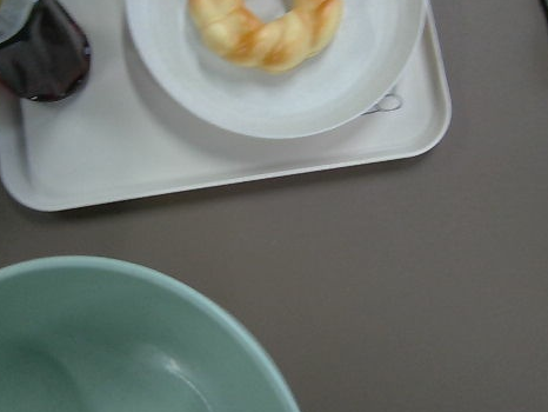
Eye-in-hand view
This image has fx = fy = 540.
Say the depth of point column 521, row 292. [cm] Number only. 36.7
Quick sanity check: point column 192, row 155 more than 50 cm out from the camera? No.
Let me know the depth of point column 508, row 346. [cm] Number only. 36.3
